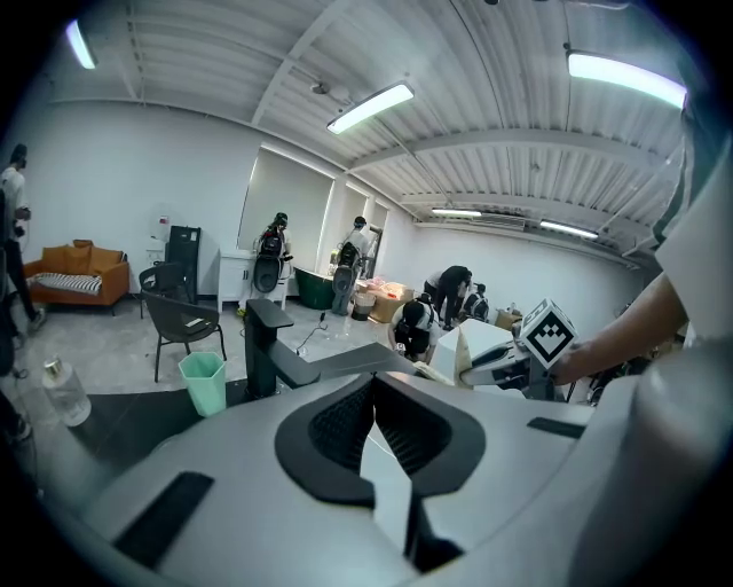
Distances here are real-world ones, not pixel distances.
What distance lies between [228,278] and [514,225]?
548.3 centimetres

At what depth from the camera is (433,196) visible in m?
3.551

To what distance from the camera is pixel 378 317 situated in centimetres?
304.2

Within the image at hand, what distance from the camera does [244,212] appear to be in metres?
2.229

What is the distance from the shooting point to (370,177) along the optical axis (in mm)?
3340

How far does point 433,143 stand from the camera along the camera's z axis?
5.984ft

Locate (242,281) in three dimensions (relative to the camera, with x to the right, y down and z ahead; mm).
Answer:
(-1693, -109, 2027)

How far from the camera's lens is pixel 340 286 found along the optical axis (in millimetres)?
2818

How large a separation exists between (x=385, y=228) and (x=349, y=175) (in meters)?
1.725

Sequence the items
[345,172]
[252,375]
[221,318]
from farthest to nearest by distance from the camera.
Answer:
[345,172], [221,318], [252,375]

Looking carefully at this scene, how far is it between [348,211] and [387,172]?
3.843ft

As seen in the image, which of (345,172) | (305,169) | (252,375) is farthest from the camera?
(345,172)

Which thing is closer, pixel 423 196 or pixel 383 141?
pixel 383 141

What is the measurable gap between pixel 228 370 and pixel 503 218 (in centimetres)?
525.1

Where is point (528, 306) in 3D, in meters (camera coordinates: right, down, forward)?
(3.793, 0.407, 3.216)

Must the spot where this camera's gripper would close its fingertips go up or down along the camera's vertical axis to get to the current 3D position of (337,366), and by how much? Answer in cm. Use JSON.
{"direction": "down", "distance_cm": 14.4}

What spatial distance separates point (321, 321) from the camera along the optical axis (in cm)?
250.1

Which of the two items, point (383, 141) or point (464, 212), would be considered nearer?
point (383, 141)

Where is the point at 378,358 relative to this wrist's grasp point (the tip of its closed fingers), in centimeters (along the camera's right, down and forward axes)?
(2.3, 15.3, 38.8)

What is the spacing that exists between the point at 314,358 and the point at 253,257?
1.572 m

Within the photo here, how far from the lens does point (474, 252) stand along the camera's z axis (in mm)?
4066

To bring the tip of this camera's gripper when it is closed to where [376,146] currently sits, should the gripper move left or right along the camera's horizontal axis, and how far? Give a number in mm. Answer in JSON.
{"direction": "right", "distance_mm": 122}

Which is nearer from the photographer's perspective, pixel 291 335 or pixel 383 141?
pixel 291 335

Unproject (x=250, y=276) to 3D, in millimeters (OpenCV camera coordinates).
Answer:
(-1609, -173, 2094)

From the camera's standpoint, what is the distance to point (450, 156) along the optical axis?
2.125 metres

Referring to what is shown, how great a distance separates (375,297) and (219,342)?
2354 millimetres

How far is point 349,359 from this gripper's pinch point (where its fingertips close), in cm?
38.3
